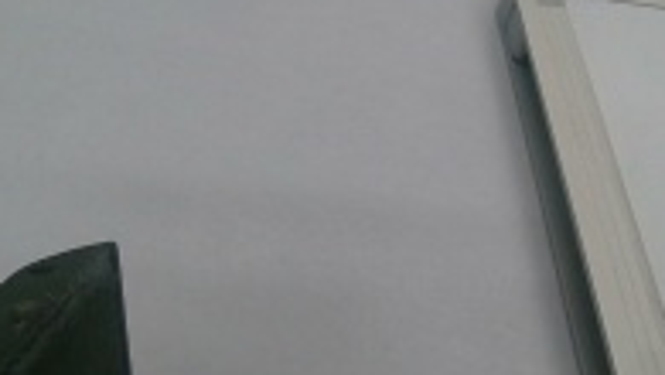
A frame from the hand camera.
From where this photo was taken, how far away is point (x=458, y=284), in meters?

It's about 0.166 meters away.

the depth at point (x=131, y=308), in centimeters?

Roughly 15.0 centimeters.

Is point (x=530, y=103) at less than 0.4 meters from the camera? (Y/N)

Y

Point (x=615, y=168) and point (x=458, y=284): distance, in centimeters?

5.3 centimeters or so.

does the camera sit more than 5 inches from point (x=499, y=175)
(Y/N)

Y

